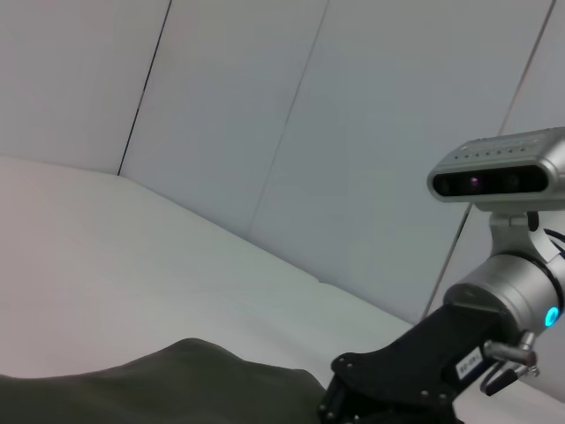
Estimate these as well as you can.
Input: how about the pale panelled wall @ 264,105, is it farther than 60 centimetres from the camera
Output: Yes.
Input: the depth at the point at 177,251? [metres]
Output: Roughly 0.818 metres.
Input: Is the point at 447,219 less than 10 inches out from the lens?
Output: No.
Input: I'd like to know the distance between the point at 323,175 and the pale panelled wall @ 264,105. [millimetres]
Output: Roughly 195 millimetres.
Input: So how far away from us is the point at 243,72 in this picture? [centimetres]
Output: Roughly 109.4 centimetres.
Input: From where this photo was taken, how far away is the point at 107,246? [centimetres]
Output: Roughly 72.1 centimetres.
